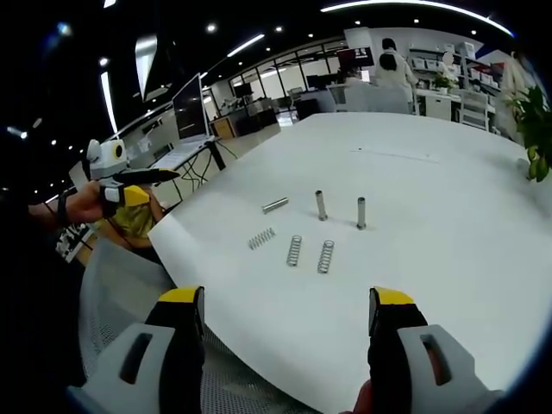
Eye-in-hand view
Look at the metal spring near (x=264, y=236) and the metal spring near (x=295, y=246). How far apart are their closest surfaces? 0.040 m
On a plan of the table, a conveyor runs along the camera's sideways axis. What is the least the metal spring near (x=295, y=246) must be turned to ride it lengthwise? 75 deg
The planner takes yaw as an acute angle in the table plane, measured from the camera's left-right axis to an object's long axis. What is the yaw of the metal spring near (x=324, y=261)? 67 deg
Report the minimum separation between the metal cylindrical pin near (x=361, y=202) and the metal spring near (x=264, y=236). 0.149 m
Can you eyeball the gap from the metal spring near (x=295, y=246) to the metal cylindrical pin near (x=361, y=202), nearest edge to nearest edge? 0.098 m
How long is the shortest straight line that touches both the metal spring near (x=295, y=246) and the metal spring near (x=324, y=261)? 0.034 m
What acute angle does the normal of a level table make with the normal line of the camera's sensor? 55 deg
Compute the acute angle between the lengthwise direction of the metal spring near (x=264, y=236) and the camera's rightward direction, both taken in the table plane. 35 deg
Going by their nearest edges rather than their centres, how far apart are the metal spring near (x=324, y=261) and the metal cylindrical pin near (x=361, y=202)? 0.051 m
